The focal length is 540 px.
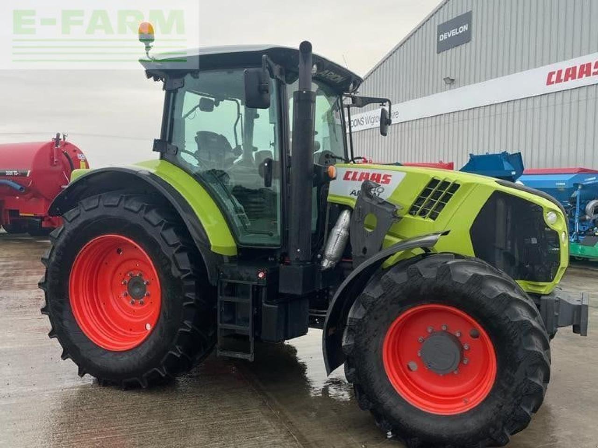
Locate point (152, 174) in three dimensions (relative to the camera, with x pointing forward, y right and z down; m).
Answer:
(3.76, -1.02, -0.34)

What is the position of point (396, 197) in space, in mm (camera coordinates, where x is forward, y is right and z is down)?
(3566, 641, -174)

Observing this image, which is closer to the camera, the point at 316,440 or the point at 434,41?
the point at 316,440

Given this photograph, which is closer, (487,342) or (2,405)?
(487,342)

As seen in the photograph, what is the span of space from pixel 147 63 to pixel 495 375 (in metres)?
3.04

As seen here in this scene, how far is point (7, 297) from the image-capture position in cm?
713

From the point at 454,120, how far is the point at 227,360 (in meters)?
13.9

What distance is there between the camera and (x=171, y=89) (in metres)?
3.94

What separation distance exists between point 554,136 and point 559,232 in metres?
11.3

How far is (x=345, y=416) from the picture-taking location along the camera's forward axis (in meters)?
3.38

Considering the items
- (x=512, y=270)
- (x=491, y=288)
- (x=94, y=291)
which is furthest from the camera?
(x=94, y=291)

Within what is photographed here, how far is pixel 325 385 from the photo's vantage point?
3.91 m

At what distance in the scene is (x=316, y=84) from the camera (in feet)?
13.4

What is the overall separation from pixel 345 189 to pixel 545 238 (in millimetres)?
1307

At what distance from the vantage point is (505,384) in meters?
2.76

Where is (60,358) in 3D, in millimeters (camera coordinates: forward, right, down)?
(4516, -1992, 1124)

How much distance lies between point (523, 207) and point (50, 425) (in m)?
3.14

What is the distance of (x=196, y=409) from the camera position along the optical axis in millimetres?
3455

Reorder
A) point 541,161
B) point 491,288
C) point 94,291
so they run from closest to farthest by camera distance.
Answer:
point 491,288
point 94,291
point 541,161

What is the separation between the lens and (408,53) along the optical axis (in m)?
18.7

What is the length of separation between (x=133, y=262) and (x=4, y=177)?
36.7 feet

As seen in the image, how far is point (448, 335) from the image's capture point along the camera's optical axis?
9.77 ft

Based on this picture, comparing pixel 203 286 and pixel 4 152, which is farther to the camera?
pixel 4 152
